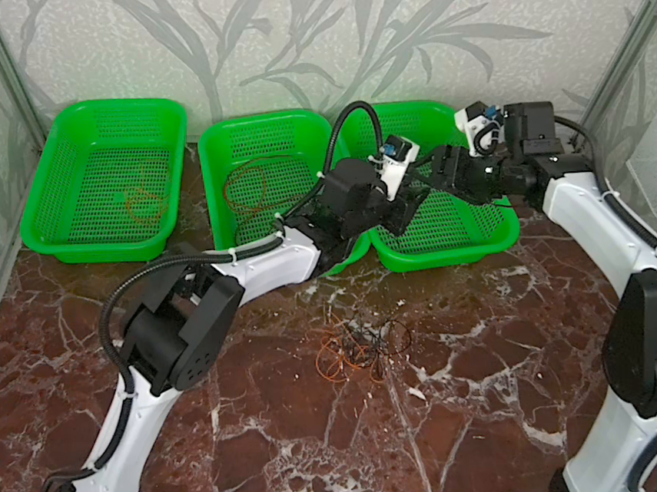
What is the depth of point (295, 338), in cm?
94.4
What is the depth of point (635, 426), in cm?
54.2
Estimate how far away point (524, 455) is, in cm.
83.0
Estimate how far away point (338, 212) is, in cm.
76.2
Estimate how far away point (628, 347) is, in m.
0.518
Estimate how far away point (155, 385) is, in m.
0.571
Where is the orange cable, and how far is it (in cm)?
(141, 200), 112.8 cm
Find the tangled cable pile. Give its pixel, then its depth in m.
(350, 341), 0.930 m
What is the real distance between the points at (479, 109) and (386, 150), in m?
0.174
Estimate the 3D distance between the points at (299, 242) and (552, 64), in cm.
74.9
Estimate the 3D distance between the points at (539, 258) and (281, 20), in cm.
65.2
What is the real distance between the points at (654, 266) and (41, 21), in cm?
103.2
